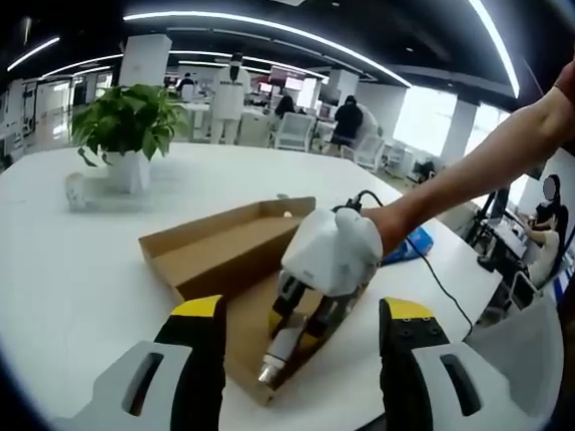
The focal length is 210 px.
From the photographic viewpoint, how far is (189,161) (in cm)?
76.0

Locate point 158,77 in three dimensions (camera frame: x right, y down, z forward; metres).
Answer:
(-3.255, -3.363, 3.708)

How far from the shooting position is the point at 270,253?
33.2 cm

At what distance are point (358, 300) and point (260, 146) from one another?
320.9cm

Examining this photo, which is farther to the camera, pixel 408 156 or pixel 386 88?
pixel 386 88

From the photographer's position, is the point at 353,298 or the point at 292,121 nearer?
the point at 353,298

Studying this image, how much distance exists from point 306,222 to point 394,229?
10.0cm

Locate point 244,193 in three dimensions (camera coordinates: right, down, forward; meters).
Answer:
(-0.126, -0.063, 0.617)

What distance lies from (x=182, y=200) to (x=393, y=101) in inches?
256.68

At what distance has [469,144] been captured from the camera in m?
3.292

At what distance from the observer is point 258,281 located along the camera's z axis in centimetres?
34.2

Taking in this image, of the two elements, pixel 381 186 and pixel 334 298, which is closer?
pixel 334 298

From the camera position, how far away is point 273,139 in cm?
301.9

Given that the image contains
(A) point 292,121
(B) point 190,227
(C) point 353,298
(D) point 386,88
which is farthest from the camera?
(D) point 386,88

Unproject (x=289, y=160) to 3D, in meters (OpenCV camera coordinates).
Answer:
(0.006, -0.265, 1.010)

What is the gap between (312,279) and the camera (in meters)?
0.167

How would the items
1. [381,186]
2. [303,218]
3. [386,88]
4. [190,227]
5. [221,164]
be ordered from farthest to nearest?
[386,88]
[381,186]
[221,164]
[303,218]
[190,227]

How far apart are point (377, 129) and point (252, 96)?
12.059ft

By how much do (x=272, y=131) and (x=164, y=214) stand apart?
9.687 ft

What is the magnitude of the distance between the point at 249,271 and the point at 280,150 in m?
0.961

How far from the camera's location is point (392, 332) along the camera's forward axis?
2.82 inches

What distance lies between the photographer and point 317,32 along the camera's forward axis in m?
3.277

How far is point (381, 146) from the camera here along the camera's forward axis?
3.171 metres
